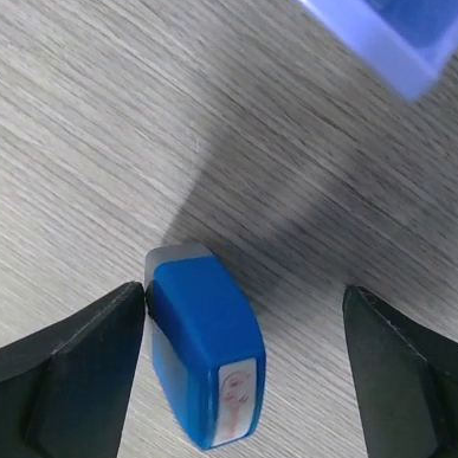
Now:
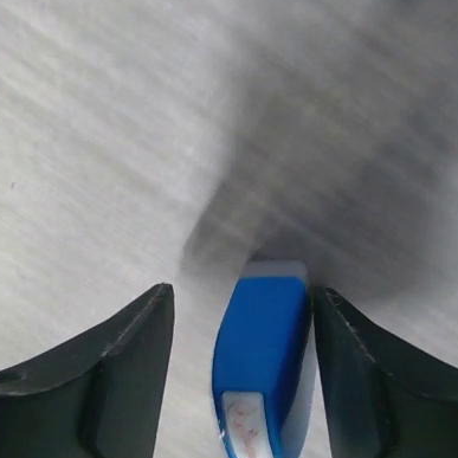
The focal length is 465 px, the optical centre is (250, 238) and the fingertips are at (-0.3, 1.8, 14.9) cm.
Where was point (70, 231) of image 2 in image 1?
[42, 253]
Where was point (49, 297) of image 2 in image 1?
[21, 316]
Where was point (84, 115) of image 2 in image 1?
[57, 145]
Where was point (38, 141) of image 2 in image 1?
[14, 168]
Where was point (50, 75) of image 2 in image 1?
[26, 108]
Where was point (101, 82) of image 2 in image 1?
[73, 116]
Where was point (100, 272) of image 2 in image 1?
[69, 293]
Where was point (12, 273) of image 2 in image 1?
out of view
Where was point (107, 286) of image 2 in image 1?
[75, 306]
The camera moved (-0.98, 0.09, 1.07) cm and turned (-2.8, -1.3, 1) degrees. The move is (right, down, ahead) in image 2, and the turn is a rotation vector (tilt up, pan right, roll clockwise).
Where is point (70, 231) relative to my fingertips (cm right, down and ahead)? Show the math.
Same point in image 1: (42, 253)
Lens distortion: small
Corrected for the turn = (42, 253) rotated by (2.8, 1.3, -1) degrees = (55, 234)
Disparity in x = 55 − 70 = -15 px
Pixels from centre = 55 − 250 = -195 px
Depth = (focal length × move right − pixels from centre × move ahead) ÷ disparity = (465 × (-0.98) − (-195) × 1.07) ÷ (-15) = (-455.7 − (-208.65)) ÷ (-15) = -247.05 ÷ (-15) = 16.5 cm
Right of the camera = (x − centre x) × depth ÷ focal length = (70 − 250) × 16.5 ÷ 465 = -6.4 cm
Down from the camera = (y − centre y) × depth ÷ focal length = (231 − 238) × 16.5 ÷ 465 = -0.2 cm
From the fingertips = (right, down, depth) − fingertips = (-6.4, -0.2, 16.5) − (-0.3, 1.8, 14.9) = (-6.1, -2.0, 1.6) cm
Between the fingers? no
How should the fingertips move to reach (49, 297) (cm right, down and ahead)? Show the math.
Same point in image 1: (21, 316)
Lens distortion: small
Corrected for the turn = (21, 316) rotated by (2.8, 1.3, -1) degrees = (37, 296)
Disparity in x = 37 − 49 = -12 px
Pixels from centre = 37 − 250 = -213 px
Depth = (focal length × move right − pixels from centre × move ahead) ÷ disparity = (465 × (-0.98) − (-213) × 1.07) ÷ (-12) = (-455.7 − (-227.91)) ÷ (-12) = -227.79 ÷ (-12) = 19.0 cm
Right of the camera = (x − centre x) × depth ÷ focal length = (49 − 250) × 19.0 ÷ 465 = -8.2 cm
Down from the camera = (y − centre y) × depth ÷ focal length = (297 − 238) × 19.0 ÷ 465 = 2.4 cm
From the fingertips = (right, down, depth) − fingertips = (-8.2, 2.4, 19.0) − (-0.3, 1.8, 14.9) = (-7.9, 0.6, 4.1) cm
Between the fingers? no
